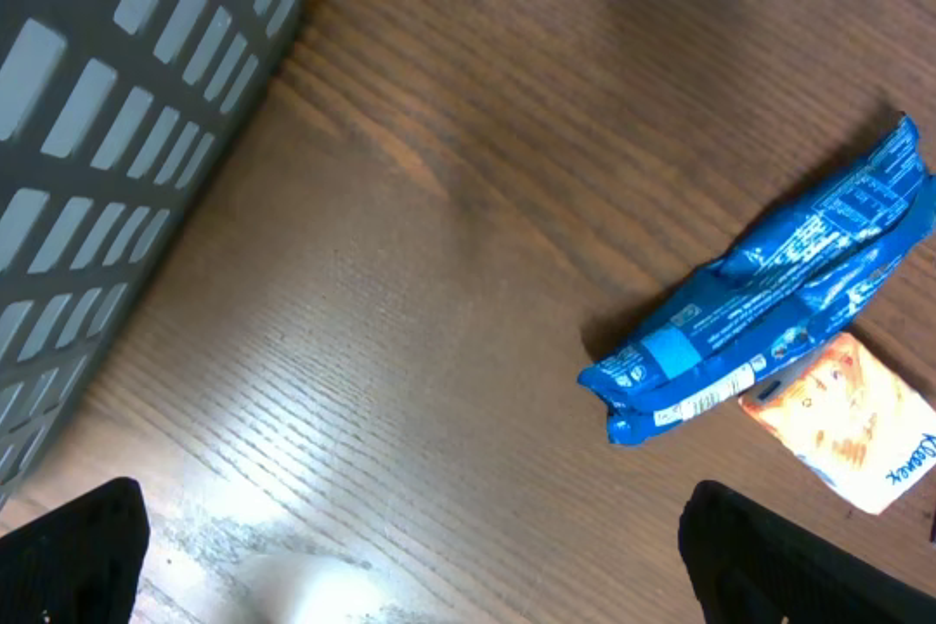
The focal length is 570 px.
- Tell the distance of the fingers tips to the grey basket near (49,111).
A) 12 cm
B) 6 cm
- A
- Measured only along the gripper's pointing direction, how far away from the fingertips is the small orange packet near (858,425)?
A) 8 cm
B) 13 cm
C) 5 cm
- B
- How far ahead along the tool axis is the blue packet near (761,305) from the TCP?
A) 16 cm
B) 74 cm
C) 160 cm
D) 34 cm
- A
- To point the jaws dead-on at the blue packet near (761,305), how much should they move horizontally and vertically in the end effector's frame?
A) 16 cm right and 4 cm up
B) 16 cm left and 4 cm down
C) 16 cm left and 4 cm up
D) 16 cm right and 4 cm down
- D
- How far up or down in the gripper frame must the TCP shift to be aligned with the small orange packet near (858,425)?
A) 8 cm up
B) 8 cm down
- B
